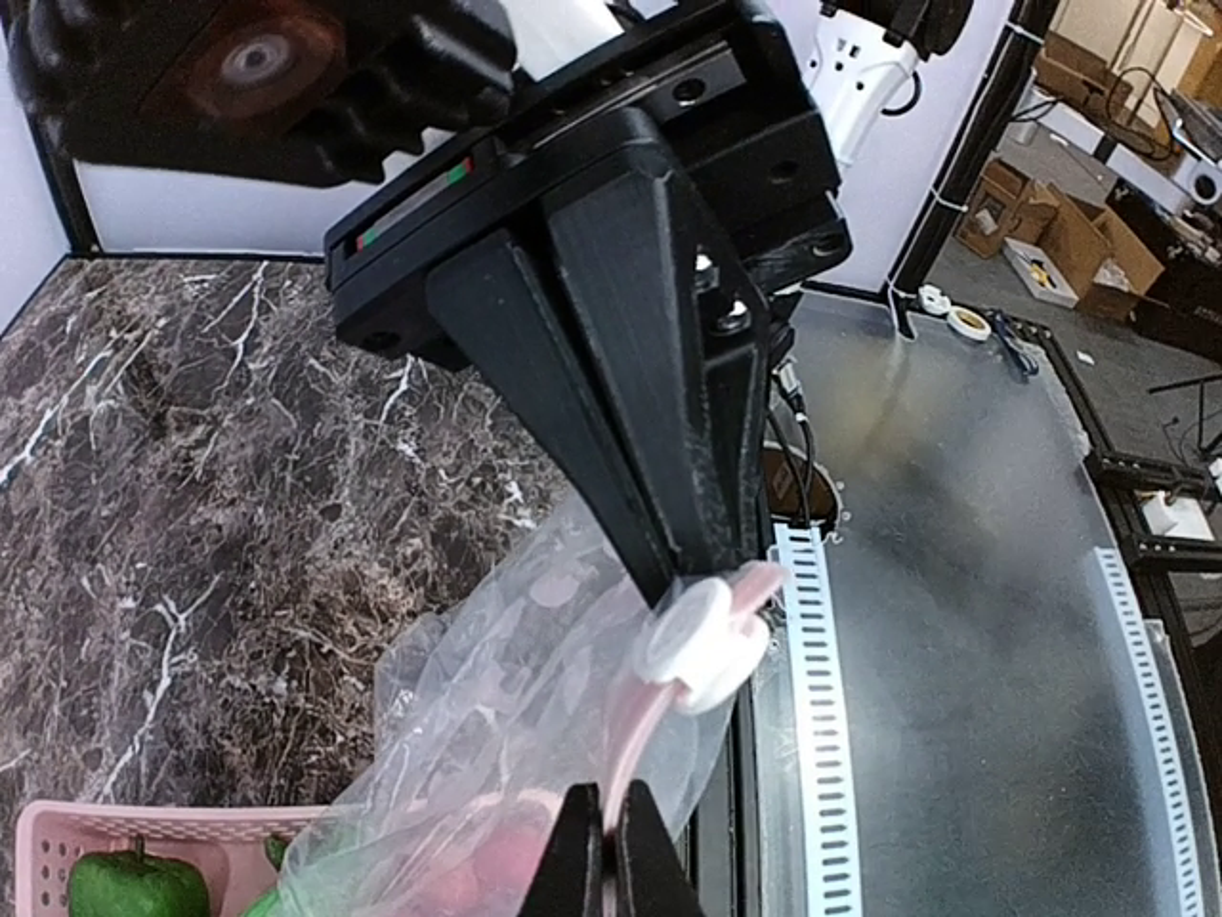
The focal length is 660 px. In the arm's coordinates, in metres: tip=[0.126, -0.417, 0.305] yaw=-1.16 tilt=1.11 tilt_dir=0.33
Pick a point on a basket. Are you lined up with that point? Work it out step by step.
Basket: at (214, 839)
Where the gripper would land if lowered straight down: (610, 807)
Error right in the image ≈ -0.179 m
Error up in the image ≈ -0.003 m
Image right, in the arm's axes = (cos(yaw), sin(yaw)) = (cos(-1.16), sin(-1.16)) = (0.399, -0.917)
Image up, in the arm's axes = (-sin(yaw), cos(yaw)) = (0.917, 0.399)
Move = error right × image right + error up × image up = -0.179 × (0.399, -0.917) + (-0.003) × (0.917, 0.399) = (-0.074, 0.163) m
New position = tip + move = (0.126, -0.417) + (-0.074, 0.163) = (0.052, -0.254) m
Length of the move = √((-0.074)² + 0.163²) = 0.179 m
Lined up (within 0.02 m)? 0.179 ≥ 0.02, so no
